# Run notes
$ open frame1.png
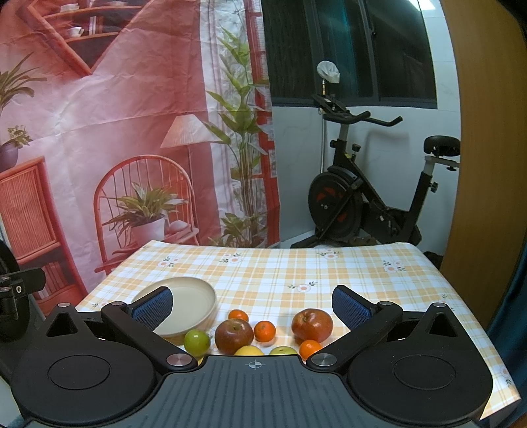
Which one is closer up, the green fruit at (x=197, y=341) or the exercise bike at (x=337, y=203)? green fruit
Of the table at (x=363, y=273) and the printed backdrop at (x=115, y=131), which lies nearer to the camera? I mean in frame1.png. table
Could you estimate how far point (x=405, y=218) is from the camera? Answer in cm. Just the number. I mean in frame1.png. 111.6
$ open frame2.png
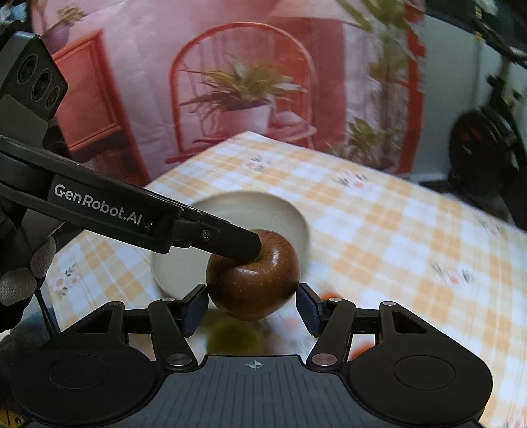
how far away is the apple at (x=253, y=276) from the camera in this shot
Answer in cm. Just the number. 13.0
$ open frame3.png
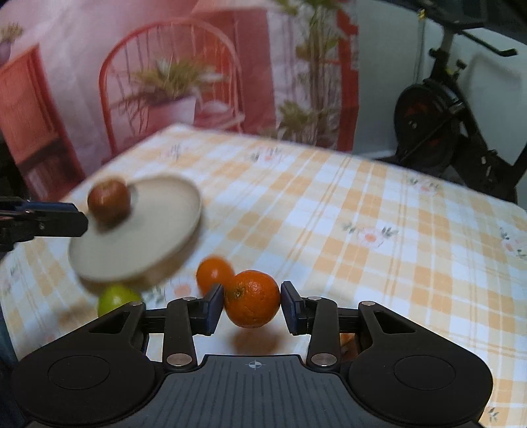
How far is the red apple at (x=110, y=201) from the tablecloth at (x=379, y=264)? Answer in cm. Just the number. 33.8
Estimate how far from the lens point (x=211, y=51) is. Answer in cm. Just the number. 55.2
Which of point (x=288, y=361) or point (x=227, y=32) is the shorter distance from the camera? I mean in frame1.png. point (x=288, y=361)
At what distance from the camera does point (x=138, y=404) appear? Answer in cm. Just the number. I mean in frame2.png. 3.9
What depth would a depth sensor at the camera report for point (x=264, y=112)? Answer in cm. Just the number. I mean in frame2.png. 64.4
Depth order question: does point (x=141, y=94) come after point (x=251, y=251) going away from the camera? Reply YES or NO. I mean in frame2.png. YES
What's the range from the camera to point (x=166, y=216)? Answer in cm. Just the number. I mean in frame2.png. 8.8
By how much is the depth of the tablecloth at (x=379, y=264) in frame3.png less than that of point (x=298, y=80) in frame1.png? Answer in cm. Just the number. 146.2
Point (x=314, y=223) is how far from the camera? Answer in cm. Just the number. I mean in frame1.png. 191.4
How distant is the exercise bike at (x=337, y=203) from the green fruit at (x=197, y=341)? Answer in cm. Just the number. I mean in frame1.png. 135.3
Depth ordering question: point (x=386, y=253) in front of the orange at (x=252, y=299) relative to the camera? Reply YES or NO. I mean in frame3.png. NO
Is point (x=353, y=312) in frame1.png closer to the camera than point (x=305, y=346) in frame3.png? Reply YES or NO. YES
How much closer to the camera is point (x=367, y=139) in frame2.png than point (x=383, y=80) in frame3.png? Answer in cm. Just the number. 29.8
